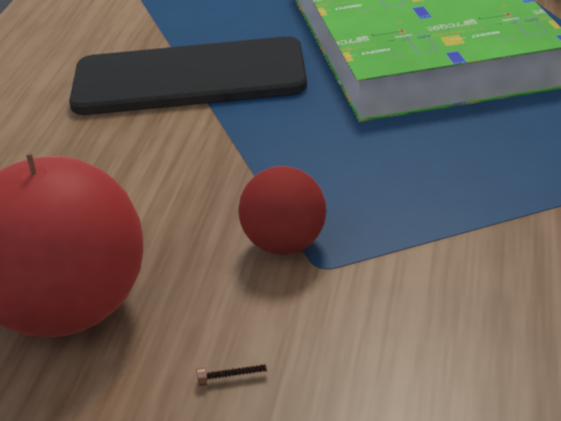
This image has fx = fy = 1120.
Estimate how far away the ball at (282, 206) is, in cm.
54.1
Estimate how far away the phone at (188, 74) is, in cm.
70.0
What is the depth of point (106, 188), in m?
0.49
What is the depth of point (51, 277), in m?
0.47
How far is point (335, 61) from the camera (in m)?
0.70
